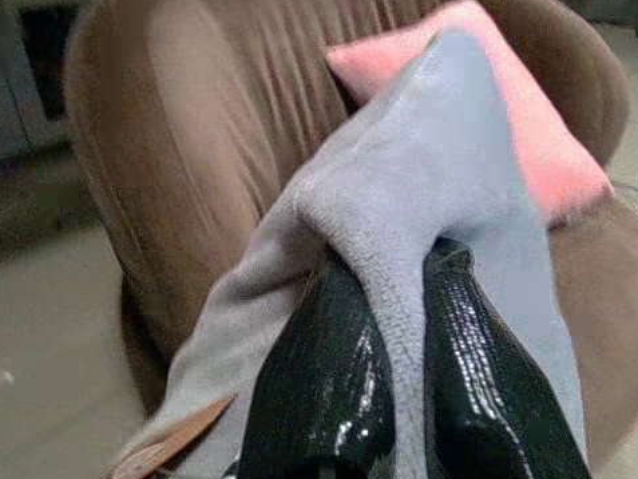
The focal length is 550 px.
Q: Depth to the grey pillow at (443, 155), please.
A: 11.5 cm
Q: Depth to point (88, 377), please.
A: 104.0 cm
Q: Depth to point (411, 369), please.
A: 6.9 cm
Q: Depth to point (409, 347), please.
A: 7.0 cm
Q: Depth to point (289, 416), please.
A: 6.3 cm
